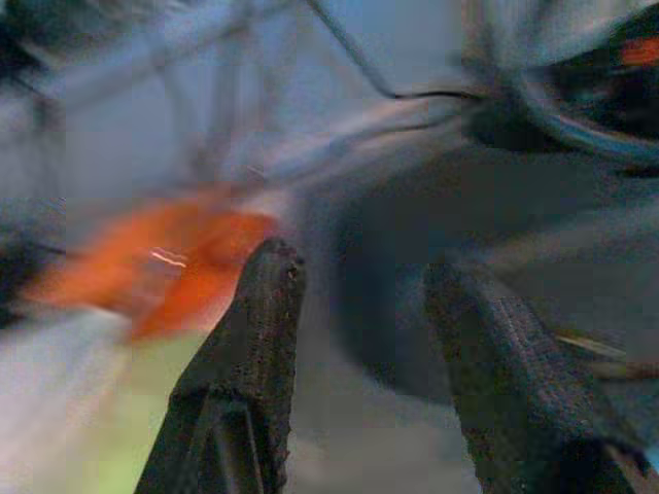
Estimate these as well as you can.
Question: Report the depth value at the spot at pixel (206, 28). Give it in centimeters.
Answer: ~45 centimeters

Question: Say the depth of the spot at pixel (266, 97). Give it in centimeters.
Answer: ~49 centimeters

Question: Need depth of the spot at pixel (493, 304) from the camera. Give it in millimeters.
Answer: ~74 millimeters

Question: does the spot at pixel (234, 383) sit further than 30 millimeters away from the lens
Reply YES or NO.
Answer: YES

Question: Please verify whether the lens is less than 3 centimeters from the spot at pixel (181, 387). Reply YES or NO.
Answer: NO

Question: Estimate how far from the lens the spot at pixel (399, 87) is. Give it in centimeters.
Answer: ~49 centimeters

